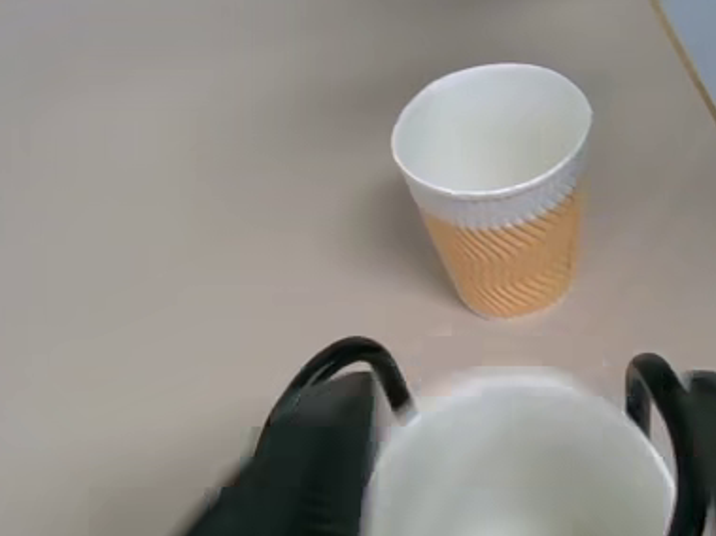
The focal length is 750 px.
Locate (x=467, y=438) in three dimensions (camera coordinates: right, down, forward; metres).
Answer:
(0.029, 0.046, 0.194)

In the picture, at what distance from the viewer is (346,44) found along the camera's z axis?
1.546 ft

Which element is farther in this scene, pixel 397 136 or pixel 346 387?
pixel 397 136

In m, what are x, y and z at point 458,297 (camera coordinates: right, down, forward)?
(0.045, 0.013, 0.326)

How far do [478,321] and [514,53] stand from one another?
18.4cm

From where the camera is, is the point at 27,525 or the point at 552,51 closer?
the point at 27,525

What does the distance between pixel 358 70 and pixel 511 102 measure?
7.16 inches

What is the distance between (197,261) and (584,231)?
0.190m

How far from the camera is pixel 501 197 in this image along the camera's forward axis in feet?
0.806

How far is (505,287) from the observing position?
0.292 meters

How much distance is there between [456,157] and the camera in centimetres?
29.4

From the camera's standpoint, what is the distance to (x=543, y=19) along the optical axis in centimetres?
43.6

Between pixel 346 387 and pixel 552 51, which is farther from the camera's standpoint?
pixel 552 51

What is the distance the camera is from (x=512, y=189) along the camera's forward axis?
0.245m

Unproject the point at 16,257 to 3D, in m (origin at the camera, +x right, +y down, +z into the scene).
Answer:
(-0.183, -0.004, 0.426)

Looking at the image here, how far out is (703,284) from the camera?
0.296 metres

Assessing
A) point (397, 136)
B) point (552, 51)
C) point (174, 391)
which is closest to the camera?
point (397, 136)

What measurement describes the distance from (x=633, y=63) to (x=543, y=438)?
272mm

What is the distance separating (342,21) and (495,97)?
0.229 meters

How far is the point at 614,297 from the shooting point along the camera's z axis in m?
0.304

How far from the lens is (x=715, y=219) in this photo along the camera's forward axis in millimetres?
314

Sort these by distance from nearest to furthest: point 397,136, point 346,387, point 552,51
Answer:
point 346,387, point 397,136, point 552,51

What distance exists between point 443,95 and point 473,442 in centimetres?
14.3
